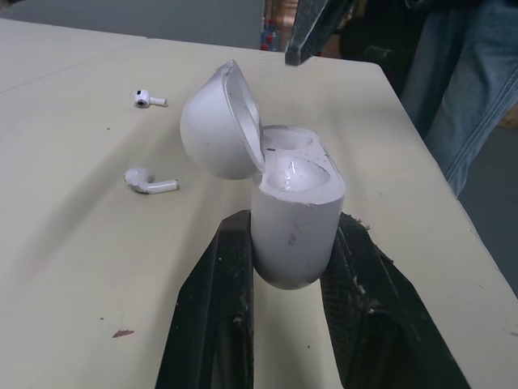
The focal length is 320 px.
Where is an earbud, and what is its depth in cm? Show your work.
Position in the image: (142, 100)
Endpoints: (134, 98), (166, 98)
Size in the image = 166 - 134 = 32 px
True size ≈ 2.5 cm
Depth = focal length * true size / size in the image = 320 * 2.5 / 32 = 25.0 cm
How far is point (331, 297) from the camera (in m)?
0.074
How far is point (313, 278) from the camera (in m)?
0.075
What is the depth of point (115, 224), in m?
0.147
